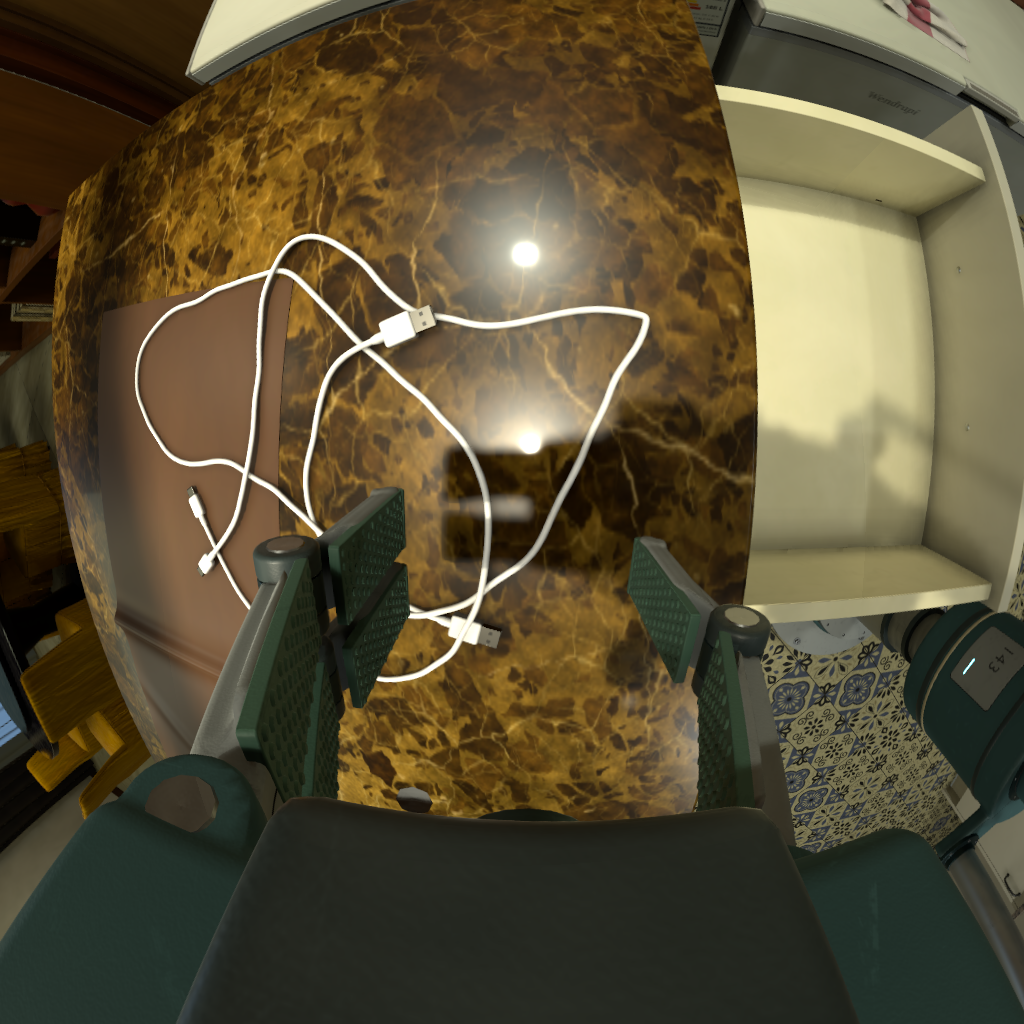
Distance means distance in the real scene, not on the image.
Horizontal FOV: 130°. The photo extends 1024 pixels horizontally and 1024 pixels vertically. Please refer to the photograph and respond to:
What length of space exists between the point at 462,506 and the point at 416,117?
0.825ft

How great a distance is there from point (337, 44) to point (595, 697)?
1.686 ft

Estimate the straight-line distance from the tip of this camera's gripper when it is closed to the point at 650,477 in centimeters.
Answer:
10.4

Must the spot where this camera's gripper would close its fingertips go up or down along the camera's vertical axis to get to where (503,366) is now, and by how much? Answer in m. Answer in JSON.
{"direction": "up", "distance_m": 0.104}

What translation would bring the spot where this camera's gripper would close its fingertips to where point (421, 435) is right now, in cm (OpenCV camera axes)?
(-5.4, -7.0, 7.5)

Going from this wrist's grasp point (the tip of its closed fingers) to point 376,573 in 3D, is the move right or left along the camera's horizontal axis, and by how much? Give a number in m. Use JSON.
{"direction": "left", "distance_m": 0.050}

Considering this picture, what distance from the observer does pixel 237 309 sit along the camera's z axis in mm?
248

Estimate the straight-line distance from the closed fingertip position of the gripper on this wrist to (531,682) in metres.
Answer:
0.132

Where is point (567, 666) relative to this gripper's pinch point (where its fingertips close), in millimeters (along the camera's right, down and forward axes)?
(32, 70, 95)

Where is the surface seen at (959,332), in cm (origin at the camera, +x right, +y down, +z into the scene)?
(44.6, -17.9, 26.2)

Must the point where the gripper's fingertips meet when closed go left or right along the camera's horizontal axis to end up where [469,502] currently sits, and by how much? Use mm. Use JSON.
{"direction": "left", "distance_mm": 26}

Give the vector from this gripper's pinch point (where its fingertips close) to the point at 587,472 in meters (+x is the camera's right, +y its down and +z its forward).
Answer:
(0.038, -0.048, 0.065)

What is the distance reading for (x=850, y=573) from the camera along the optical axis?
1.036 feet

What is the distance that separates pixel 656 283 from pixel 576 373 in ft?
0.219

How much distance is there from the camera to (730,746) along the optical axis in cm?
7.3

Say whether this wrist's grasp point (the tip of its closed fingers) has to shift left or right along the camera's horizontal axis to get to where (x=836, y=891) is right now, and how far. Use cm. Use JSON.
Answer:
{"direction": "right", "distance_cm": 3.1}

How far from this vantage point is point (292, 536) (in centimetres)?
12.2

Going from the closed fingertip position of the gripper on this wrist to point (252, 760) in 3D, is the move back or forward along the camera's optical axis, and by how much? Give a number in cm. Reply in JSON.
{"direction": "back", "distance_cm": 12.1}

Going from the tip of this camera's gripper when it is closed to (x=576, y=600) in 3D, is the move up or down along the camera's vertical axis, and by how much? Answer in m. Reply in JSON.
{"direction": "down", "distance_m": 0.025}

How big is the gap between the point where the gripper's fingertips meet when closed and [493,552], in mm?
86
